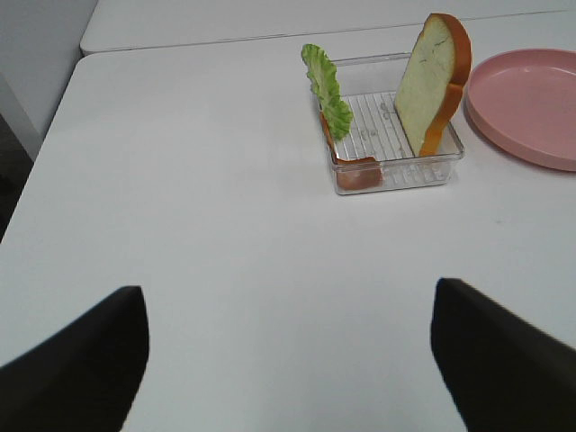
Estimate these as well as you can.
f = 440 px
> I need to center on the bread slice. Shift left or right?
Easy: right.
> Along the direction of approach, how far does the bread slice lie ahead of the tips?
0.373 m ahead.
